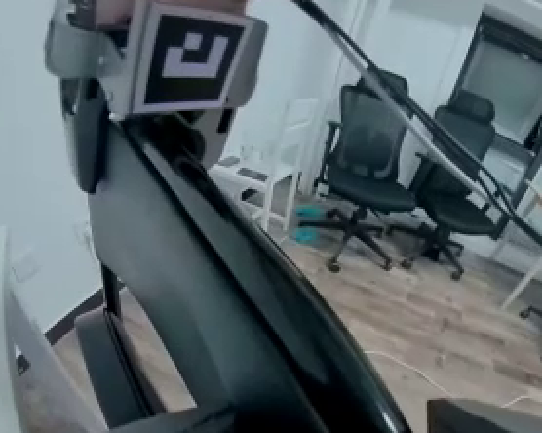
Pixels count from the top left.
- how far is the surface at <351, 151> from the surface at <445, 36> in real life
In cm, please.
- 112.2 cm.
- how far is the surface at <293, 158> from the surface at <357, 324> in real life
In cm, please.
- 101.1 cm.
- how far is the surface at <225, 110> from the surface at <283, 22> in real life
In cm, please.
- 195.3 cm.
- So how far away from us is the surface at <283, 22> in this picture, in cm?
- 177.8 cm.
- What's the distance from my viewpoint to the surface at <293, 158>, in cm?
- 174.9 cm.
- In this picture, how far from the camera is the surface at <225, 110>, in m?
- 0.216 m.
